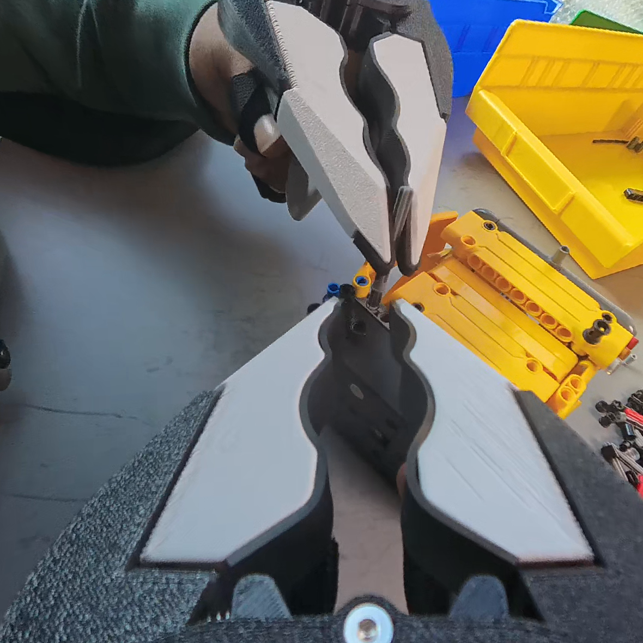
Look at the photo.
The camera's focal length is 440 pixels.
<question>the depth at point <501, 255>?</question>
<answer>18.5 centimeters.</answer>
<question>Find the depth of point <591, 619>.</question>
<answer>5.0 centimeters.</answer>
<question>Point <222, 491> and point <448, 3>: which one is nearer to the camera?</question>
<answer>Point <222, 491>.</answer>
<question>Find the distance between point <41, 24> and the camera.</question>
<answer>27.1 centimeters.</answer>
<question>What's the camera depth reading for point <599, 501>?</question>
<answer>6.4 centimeters.</answer>
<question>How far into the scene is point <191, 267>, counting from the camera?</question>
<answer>27.1 centimeters.</answer>
